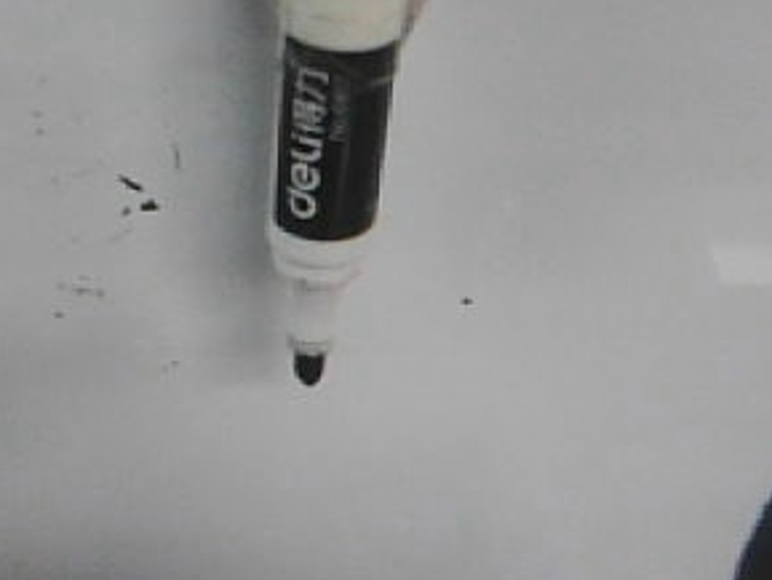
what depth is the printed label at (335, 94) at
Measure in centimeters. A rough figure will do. ~17 cm
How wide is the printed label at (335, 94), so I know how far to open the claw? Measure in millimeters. ~14 mm
